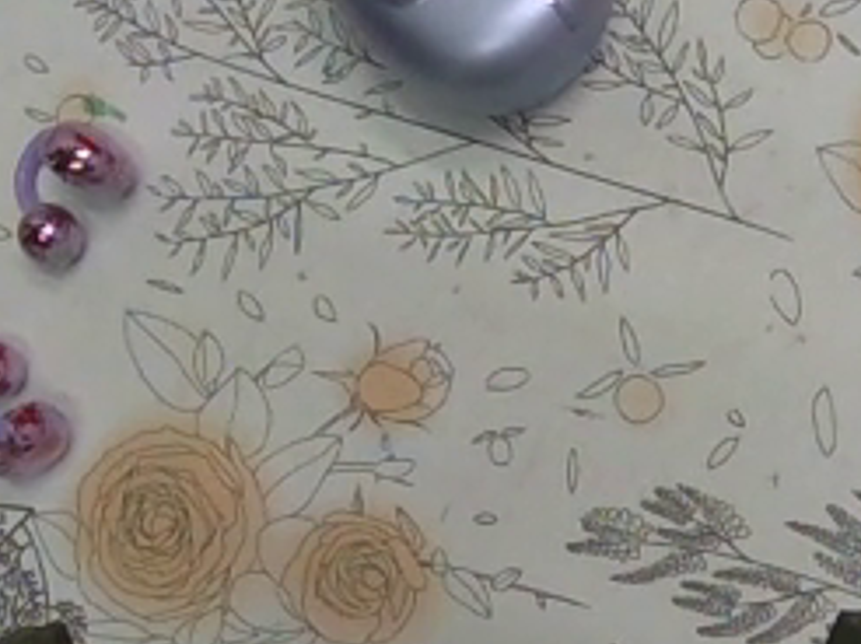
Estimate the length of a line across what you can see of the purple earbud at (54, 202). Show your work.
Physical size ≈ 2.9 cm
Edges: (22, 245), (108, 130)
Apparent size = √((108 − 22)² + (245 − 130)²) = 144 px
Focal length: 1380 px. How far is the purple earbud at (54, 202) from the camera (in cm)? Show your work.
Distance from the camera = focal length × physical size / apparent size = 1380 × 2.9 / 144 = 27.8 cm
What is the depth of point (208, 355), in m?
0.28
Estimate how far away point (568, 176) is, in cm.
26.9
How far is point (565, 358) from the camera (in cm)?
26.6
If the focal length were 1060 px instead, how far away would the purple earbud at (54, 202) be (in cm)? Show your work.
Distance from the camera = focal length × physical size / apparent size = 1060 × 2.9 / 144 = 21.3 cm
